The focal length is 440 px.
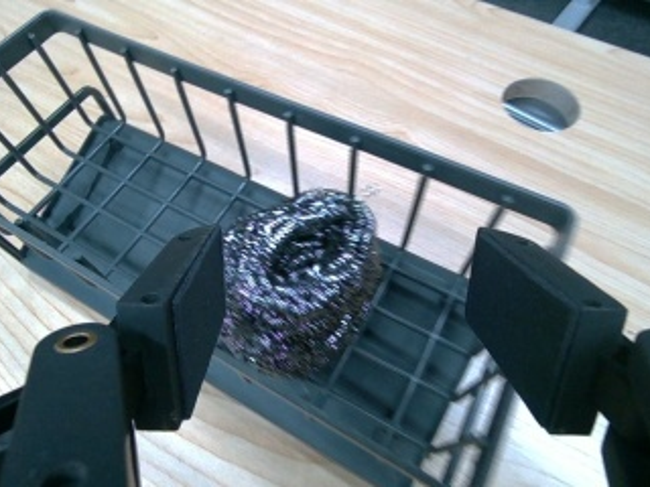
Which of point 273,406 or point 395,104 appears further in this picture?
point 395,104

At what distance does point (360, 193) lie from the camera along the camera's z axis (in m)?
0.266

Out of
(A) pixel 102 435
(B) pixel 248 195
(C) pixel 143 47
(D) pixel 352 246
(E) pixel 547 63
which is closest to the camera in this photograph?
(A) pixel 102 435

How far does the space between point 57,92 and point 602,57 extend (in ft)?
1.300

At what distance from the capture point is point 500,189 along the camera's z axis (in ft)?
0.470

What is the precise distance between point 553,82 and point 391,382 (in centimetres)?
25.1

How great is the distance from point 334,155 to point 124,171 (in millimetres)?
124

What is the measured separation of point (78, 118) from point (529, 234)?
303 mm

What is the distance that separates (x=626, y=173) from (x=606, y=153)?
18 mm

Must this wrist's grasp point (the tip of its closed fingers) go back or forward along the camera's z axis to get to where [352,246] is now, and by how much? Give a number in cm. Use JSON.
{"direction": "forward", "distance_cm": 3.1}

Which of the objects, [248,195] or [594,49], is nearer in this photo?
[248,195]

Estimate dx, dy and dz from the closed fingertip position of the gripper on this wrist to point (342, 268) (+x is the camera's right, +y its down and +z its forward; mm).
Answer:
(0, 2, 28)

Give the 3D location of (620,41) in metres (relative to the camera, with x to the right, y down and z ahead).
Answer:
(0.876, -0.600, 1.329)

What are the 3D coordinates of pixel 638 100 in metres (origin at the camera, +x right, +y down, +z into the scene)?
(0.211, -0.096, 0.302)

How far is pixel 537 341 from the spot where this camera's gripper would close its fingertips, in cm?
4.8

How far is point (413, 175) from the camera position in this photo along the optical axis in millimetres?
273

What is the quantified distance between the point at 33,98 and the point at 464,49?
0.318 meters

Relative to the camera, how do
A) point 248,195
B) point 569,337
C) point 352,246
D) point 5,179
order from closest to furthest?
point 569,337, point 352,246, point 248,195, point 5,179

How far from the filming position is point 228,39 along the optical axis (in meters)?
0.340

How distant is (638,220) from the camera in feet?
0.836

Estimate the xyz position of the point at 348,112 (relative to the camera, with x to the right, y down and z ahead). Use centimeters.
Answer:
(1.6, -8.9, 29.9)

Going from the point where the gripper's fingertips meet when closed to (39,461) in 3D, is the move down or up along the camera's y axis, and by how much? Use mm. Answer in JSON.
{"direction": "down", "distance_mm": 17}

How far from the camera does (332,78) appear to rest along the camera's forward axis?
0.317 metres

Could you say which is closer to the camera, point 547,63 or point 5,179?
point 5,179

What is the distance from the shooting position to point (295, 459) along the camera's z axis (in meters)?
0.195

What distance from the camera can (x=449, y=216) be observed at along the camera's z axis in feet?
0.843

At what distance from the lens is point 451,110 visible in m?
0.299
